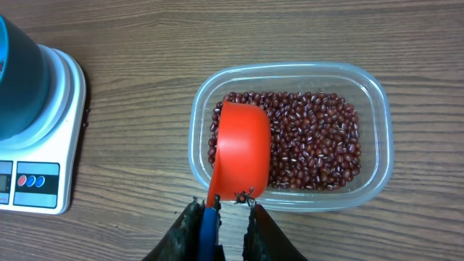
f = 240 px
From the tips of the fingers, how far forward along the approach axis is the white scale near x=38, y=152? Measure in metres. 0.184 metres
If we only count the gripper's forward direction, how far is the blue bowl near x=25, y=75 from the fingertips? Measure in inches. 7.0 inches
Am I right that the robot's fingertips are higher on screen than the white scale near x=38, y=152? no
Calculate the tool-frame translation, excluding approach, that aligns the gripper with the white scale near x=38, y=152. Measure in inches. 9.7 inches to the left, then 3.1 inches down
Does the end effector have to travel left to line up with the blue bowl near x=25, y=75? yes
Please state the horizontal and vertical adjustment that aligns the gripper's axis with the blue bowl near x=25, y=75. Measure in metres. 0.220 metres to the left, then 0.020 metres up
